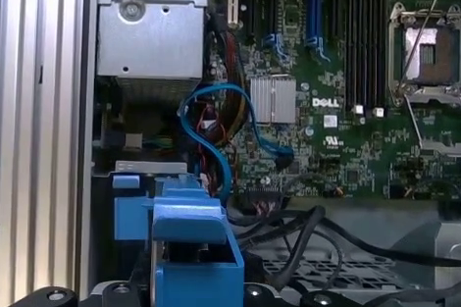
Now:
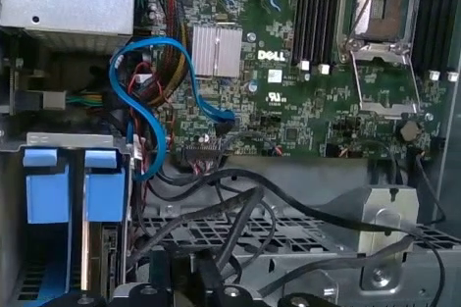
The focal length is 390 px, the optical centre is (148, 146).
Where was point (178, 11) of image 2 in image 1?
[237, 63]
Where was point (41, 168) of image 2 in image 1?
[127, 190]
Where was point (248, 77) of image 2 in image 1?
[304, 123]
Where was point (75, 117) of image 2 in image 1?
[149, 157]
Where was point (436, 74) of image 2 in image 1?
out of view
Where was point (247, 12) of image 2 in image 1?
[299, 65]
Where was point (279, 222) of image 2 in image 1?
[347, 264]
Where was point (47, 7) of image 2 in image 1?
[134, 59]
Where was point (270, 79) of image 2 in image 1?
[326, 124]
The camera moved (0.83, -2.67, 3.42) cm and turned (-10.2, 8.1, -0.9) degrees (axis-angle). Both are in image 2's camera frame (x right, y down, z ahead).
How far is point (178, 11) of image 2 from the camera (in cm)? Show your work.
Match in image 1: (237, 63)
Lens distortion: small
Corrected for the turn = (237, 63) rotated by (10.2, -8.1, 0.9) degrees = (185, -9)
Disparity in y = -9 - 11 = -20 px
Pixels from centre = -9 - 146 = -155 px
Depth = (focal length · move down - pixels from centre · move ahead) / disparity = (390 · (-2.67) - (-155) · 3.42) / (-20) = (-1041.3 - (-530.1)) / (-20) = -511.2 / (-20) = 25.6 cm
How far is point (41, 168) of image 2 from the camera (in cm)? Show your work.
Match in image 1: (127, 190)
Lens distortion: small
Corrected for the turn = (127, 190) rotated by (10.2, -8.1, 0.9) degrees = (71, 120)
Disparity in y = 120 - 168 = -48 px
Pixels from centre = 120 - 146 = -26 px
Depth = (focal length · move down - pixels from centre · move ahead) / disparity = (390 · (-2.67) - (-26) · 3.42) / (-48) = (-1041.3 - (-88.92)) / (-48) = -952.38 / (-48) = 19.8 cm
